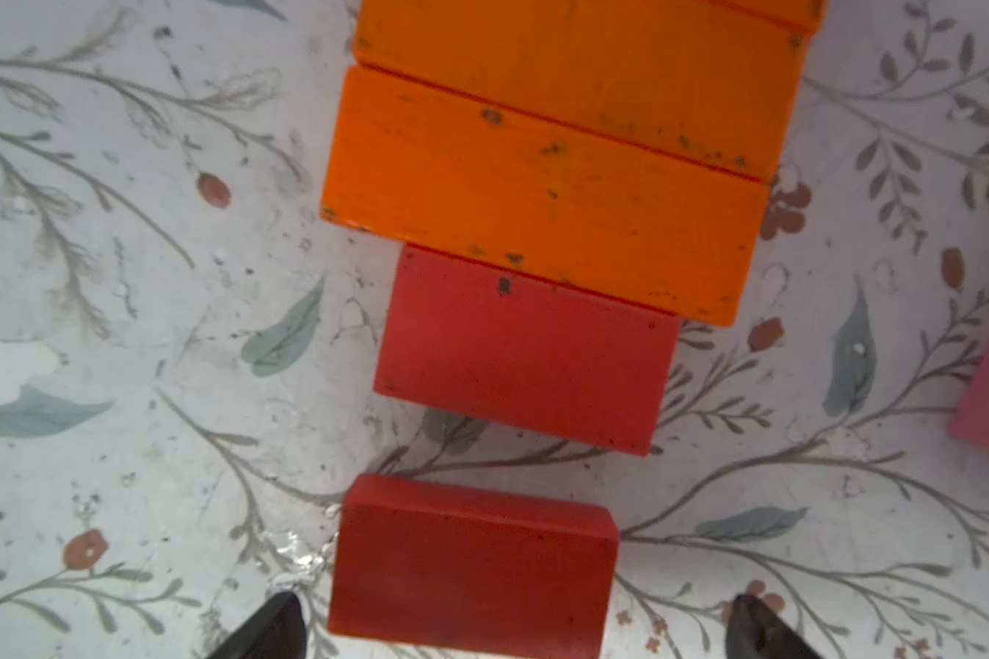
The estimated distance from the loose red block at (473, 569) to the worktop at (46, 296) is 11.1 cm.
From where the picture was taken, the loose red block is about 10.7 cm away.
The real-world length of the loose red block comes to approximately 6.0 cm.
